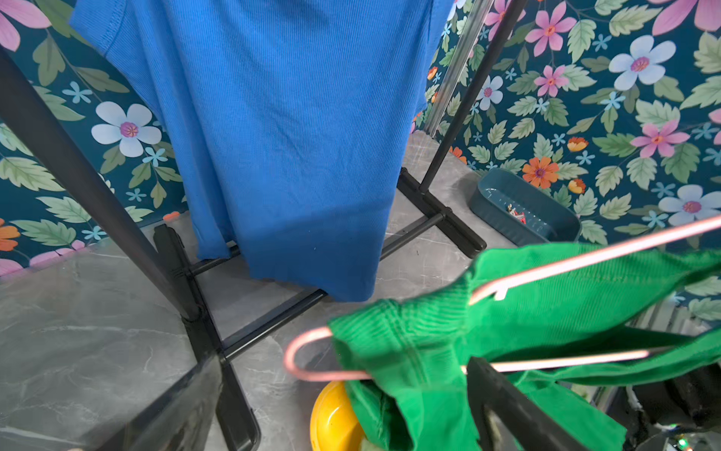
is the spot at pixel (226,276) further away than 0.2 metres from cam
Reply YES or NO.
YES
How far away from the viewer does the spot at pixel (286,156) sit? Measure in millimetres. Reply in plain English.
The camera sees the spot at pixel (286,156) at a depth of 266 millimetres.
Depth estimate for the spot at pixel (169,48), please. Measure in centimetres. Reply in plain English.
Looking through the camera, the spot at pixel (169,48) is about 21.5 centimetres away.
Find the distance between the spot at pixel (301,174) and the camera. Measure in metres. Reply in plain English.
The distance between the lens and the spot at pixel (301,174) is 0.276 metres.
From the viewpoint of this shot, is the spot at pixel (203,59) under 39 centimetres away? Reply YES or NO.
YES
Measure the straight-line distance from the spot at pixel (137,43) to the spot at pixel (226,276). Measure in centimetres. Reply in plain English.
In the real scene, the spot at pixel (137,43) and the spot at pixel (226,276) are separated by 34.0 centimetres, point to point.
